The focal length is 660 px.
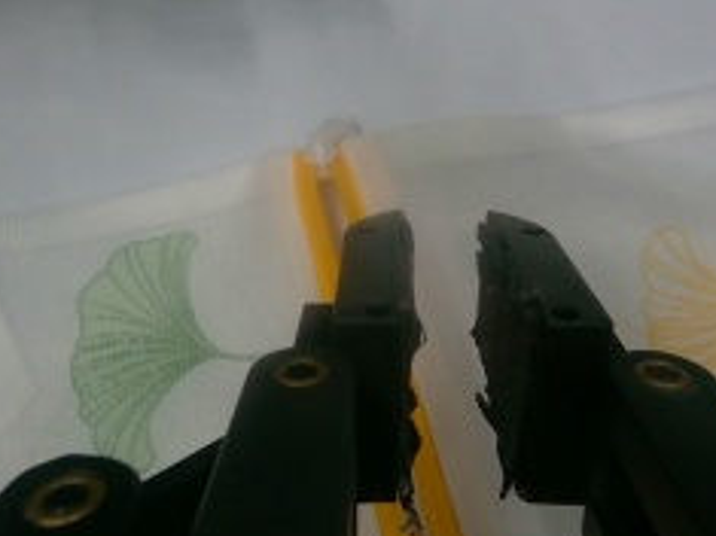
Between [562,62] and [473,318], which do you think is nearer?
[473,318]

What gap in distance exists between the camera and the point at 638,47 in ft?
0.658

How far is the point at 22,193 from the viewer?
172mm

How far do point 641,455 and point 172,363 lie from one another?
0.118 m

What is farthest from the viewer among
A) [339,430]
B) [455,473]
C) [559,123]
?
[559,123]

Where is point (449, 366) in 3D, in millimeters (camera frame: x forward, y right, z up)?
(158, 22, -23)

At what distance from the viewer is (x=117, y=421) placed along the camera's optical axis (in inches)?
5.95

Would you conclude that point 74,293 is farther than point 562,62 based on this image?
No

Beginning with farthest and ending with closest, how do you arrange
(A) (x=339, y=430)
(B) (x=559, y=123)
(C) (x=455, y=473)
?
(B) (x=559, y=123) → (C) (x=455, y=473) → (A) (x=339, y=430)

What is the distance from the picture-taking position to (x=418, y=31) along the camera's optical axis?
0.198 m

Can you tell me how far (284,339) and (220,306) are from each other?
1.8 cm

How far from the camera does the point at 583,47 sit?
7.85 inches

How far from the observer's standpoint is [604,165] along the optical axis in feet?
0.586

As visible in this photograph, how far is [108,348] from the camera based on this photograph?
0.515 feet

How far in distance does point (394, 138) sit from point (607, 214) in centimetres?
6.1

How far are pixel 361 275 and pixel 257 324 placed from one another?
80 mm

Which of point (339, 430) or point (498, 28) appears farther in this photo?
point (498, 28)

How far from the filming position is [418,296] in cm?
16.4

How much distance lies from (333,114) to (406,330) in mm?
121

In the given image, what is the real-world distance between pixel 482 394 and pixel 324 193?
65 millimetres

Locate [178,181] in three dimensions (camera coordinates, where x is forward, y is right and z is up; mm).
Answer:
(174, -47, 23)

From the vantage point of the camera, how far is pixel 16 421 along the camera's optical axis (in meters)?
0.150

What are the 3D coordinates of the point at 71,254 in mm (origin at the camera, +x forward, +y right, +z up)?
(165, -71, 3)
